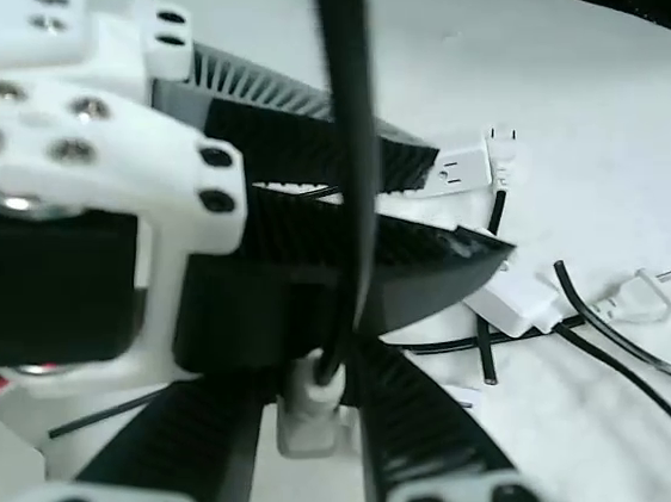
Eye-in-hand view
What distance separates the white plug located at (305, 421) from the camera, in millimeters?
Roughly 122 mm.
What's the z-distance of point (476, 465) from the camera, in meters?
Roughly 0.084 m.
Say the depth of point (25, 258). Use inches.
Roughly 2.9 in.
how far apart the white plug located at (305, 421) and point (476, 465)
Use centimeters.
Roughly 4.8 cm.
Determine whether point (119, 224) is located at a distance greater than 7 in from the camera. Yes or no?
No.
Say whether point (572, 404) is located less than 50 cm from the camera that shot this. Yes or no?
Yes.
